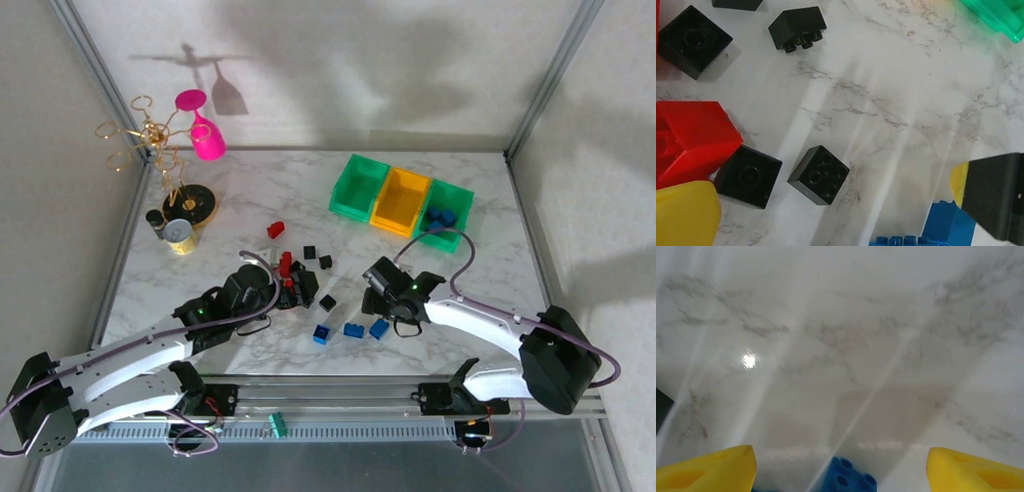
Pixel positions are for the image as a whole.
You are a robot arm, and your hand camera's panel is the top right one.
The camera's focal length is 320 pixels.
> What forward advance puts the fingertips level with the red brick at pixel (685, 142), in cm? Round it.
Around 6 centimeters
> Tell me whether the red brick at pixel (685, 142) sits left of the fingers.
Yes
